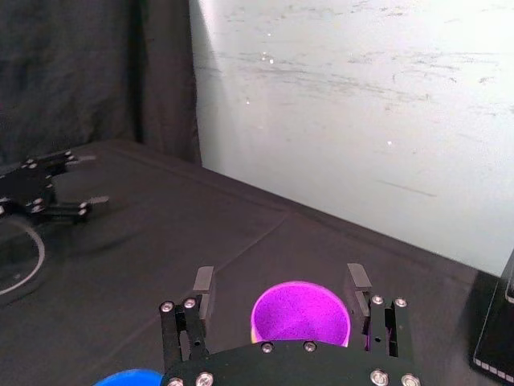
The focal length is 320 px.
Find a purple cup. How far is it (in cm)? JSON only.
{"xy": [295, 310], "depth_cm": 23.9}
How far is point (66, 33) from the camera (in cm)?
66.6
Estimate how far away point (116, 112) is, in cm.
79.7
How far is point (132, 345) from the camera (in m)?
0.293
